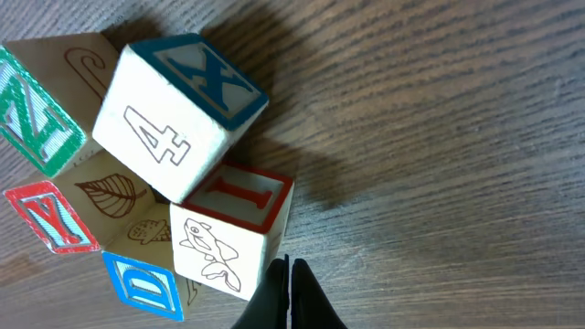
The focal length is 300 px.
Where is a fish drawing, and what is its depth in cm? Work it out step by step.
Pixel: (202, 241)
Edges: (183, 228), (240, 284)
Size in pixels = √((240 − 183)² + (284 − 228)²) = 80 px
Actual size ≈ 2.4 cm
Distance = focal length × actual size / size in pixels = 300 × 2.4 / 80 = 9.0 cm
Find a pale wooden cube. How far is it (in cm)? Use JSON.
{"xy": [184, 103], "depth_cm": 6.6}
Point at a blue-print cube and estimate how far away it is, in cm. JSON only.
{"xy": [153, 289], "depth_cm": 10.7}
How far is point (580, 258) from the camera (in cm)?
8.9
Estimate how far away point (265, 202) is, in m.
0.091
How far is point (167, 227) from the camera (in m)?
0.116
